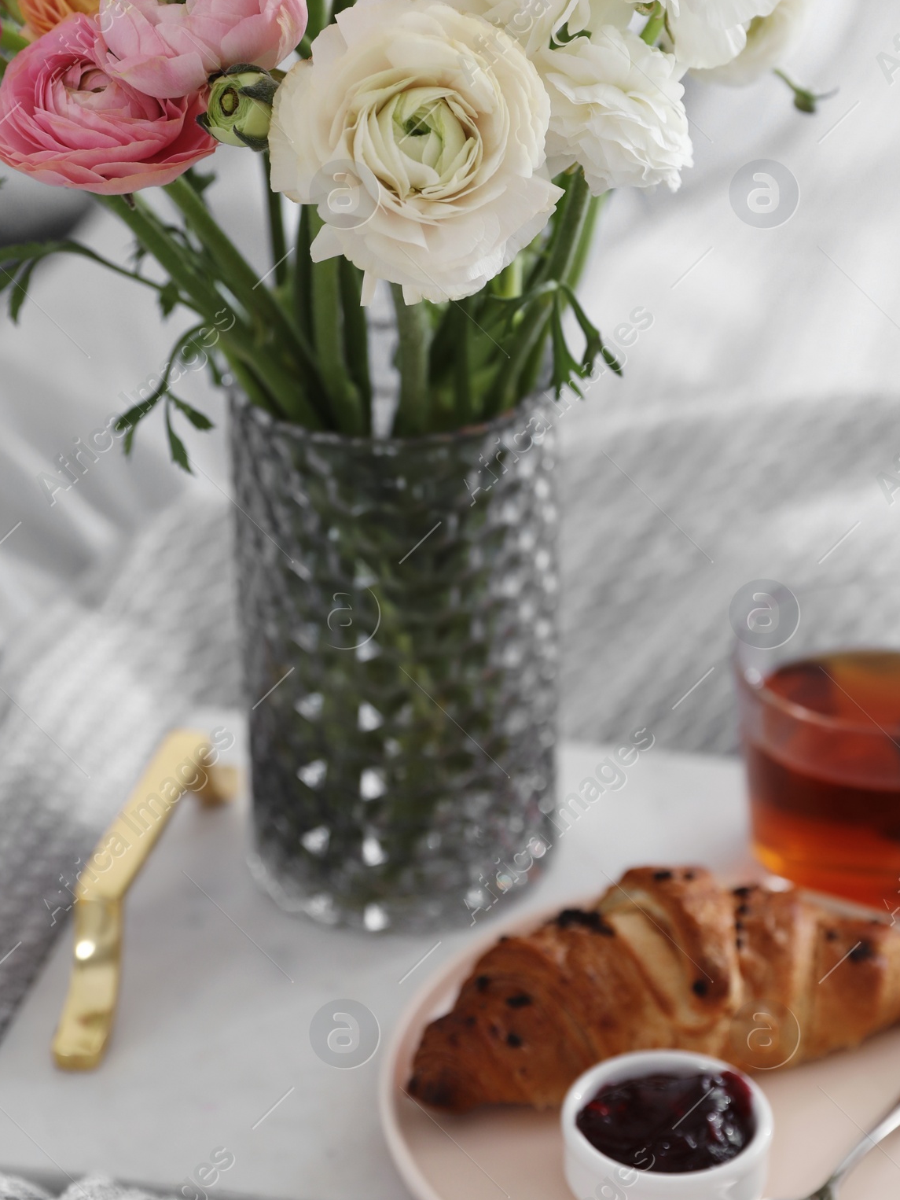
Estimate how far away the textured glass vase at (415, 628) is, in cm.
66.4
